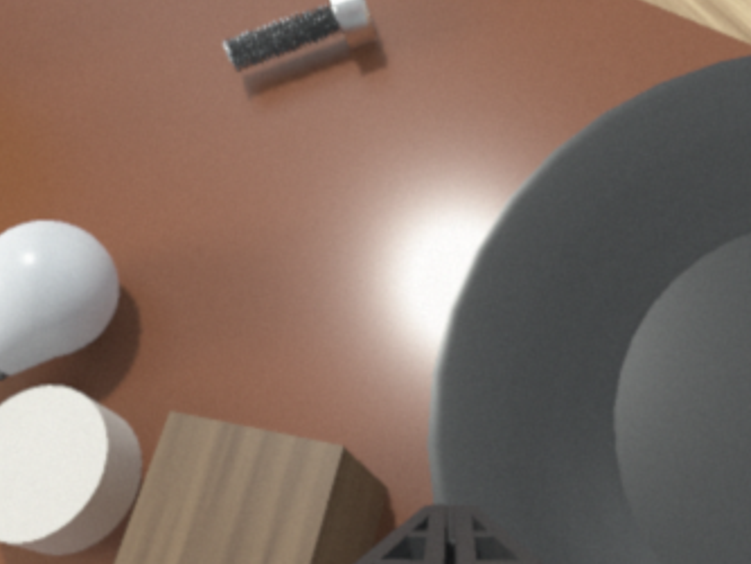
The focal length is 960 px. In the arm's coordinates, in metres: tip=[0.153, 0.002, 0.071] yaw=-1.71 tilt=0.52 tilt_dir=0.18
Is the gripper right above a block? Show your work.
Block: pixel (240, 531)
Going straight down, the gripper lands at: (484, 561)
Error right in the picture ≈ -0.042 m
Error up in the picture ≈ 0.003 m
Picture right, in the arm's axes = (cos(yaw), sin(yaw)) = (cos(-1.71), sin(-1.71)) = (-0.139, -0.990)
Picture up, in the arm's axes = (-sin(yaw), cos(yaw)) = (0.990, -0.139)
Move = error right * picture right + error up * picture up = -0.042 * (-0.139, -0.990) + 0.003 * (0.990, -0.139) = (0.009, 0.041) m
Goal = tip + move = (0.153, 0.002) + (0.009, 0.041) = (0.162, 0.043) m
Length of the move = sqrt(0.009^2 + 0.041^2) = 0.042 m
Lined up (within 0.02 m)? 0.042 >= 0.02, so no
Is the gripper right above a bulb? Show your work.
Bulb: pixel (16, 316)
Going straight down, the gripper lands at: (484, 561)
Error right in the picture ≈ -0.103 m
Error up in the picture ≈ 0.052 m
Picture right, in the arm's axes = (cos(yaw), sin(yaw)) = (cos(-1.71), sin(-1.71)) = (-0.139, -0.990)
Picture up, in the arm's axes = (-sin(yaw), cos(yaw)) = (0.990, -0.139)
Move = error right * picture right + error up * picture up = -0.103 * (-0.139, -0.990) + 0.052 * (0.990, -0.139) = (0.066, 0.095) m
Goal = tip + move = (0.153, 0.002) + (0.066, 0.095) = (0.219, 0.097) m
Length of the move = sqrt(0.066^2 + 0.095^2) = 0.116 m
Lined up (within 0.02 m)? 0.116 >= 0.02, so no
